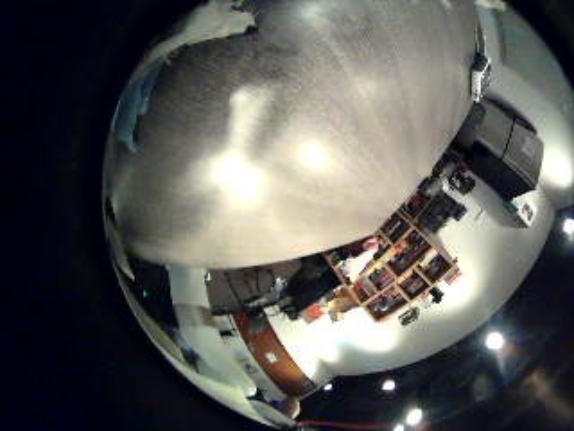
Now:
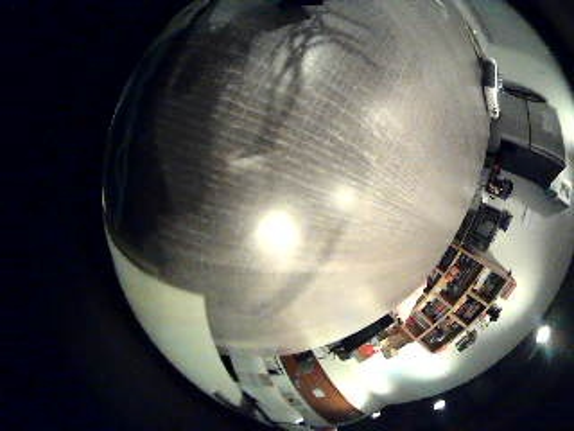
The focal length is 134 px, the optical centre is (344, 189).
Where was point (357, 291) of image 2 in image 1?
[342, 130]
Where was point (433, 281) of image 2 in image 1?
[382, 249]
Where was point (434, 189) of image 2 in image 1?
[415, 81]
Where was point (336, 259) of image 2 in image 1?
[347, 54]
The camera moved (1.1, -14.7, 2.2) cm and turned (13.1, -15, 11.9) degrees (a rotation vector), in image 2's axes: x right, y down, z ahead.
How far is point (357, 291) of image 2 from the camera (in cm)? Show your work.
Match in image 1: (342, 130)
Lens distortion: too large to triangulate
Estimated depth ≈ 12.7 cm
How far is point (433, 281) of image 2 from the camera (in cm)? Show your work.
Match in image 1: (382, 249)
Lens distortion: too large to triangulate
Estimated depth ≈ 143.3 cm
